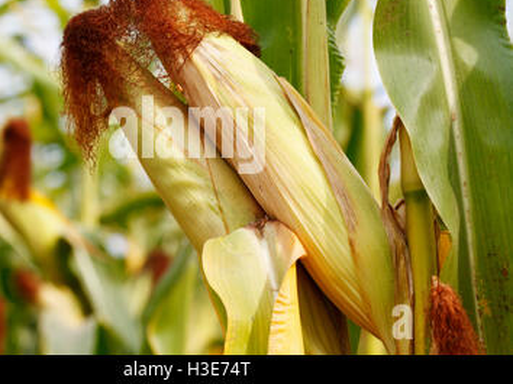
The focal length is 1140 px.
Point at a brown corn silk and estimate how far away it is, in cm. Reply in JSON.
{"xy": [451, 323], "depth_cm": 65.0}
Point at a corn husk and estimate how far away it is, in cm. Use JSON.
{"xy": [181, 173], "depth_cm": 72.1}
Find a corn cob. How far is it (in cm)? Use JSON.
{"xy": [287, 139], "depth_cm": 71.0}
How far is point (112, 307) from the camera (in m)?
1.318
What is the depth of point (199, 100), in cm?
73.0
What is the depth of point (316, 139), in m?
0.718
